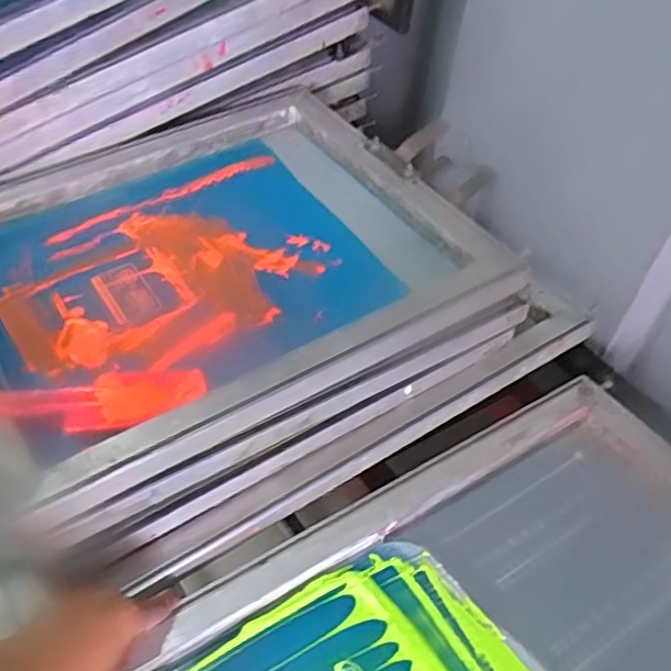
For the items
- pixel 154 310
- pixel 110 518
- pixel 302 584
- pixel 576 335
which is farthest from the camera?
pixel 576 335

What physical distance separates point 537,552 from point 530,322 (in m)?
0.26

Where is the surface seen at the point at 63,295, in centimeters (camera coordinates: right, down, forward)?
(-26.9, -3.6, 65.2)

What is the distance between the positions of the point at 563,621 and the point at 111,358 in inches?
18.74

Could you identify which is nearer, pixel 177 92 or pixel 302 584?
pixel 302 584

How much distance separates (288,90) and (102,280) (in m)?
0.37

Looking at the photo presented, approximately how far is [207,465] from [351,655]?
8.15 inches

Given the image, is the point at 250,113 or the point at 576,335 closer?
the point at 576,335

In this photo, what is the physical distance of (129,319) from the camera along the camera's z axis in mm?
636

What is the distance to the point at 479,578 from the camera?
1.981 feet

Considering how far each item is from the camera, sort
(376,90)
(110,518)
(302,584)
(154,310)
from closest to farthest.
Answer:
(110,518)
(302,584)
(154,310)
(376,90)

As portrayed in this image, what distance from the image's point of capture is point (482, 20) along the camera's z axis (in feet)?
2.85

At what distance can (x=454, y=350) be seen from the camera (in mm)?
658

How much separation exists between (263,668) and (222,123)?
0.62 m

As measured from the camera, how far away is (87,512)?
1.622 feet

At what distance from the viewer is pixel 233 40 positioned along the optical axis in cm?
81.1

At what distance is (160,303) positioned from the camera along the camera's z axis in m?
0.65

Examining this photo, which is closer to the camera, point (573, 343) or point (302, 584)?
point (302, 584)

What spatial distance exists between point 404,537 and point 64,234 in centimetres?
47.5

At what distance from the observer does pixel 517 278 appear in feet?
2.17

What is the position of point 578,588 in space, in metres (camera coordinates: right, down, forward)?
(0.229, 0.239, 0.603)

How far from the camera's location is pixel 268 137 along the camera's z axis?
2.789 feet

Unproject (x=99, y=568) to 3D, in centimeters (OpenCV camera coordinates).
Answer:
(-20.3, 20.0, 53.7)
